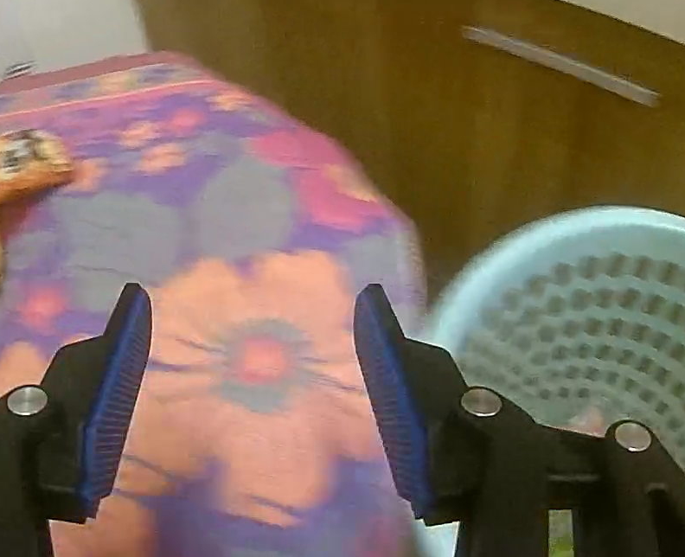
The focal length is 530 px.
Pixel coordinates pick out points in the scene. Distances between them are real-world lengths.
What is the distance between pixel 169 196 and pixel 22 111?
0.198 m

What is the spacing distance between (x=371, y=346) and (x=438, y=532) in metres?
0.139

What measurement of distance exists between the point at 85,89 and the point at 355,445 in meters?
0.332

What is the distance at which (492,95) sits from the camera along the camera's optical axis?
0.384m

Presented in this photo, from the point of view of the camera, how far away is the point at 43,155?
0.269 meters

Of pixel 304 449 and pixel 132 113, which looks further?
pixel 132 113

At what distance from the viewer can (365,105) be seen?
49.9 centimetres

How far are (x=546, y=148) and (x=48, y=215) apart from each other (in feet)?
1.135

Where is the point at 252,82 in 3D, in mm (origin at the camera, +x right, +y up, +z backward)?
(-108, 241, -621)

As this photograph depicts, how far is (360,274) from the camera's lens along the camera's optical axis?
0.233 m

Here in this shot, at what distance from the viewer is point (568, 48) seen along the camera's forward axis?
30.8 cm

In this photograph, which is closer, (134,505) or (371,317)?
(371,317)

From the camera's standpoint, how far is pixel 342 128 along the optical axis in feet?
1.808

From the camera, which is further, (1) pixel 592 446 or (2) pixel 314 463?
(2) pixel 314 463

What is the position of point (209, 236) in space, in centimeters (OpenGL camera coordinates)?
(-6.2, 1.9, -24.4)

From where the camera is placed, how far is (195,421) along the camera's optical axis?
0.185 metres

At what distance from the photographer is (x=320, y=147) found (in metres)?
0.322

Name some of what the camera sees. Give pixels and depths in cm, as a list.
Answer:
- light-blue perforated bin [657,389]: 37.4 cm
